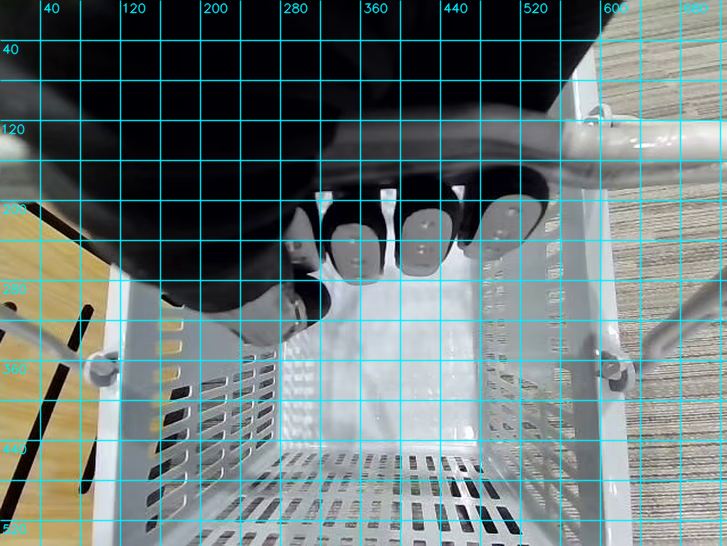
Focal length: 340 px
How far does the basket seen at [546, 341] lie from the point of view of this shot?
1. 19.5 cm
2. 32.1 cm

1

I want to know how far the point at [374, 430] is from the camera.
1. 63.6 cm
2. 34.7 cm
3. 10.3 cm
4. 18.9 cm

2

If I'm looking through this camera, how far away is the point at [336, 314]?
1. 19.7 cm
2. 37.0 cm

2

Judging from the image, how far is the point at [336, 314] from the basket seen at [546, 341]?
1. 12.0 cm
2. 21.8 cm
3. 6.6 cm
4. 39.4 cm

2

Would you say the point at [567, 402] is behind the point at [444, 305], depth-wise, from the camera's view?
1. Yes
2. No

2

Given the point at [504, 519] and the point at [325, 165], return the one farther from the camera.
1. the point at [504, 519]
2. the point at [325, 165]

1

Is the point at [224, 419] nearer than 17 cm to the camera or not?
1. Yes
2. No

2

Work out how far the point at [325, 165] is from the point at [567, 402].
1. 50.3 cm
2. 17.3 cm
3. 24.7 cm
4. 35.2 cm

2

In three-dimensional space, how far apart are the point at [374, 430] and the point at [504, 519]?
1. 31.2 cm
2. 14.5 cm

2

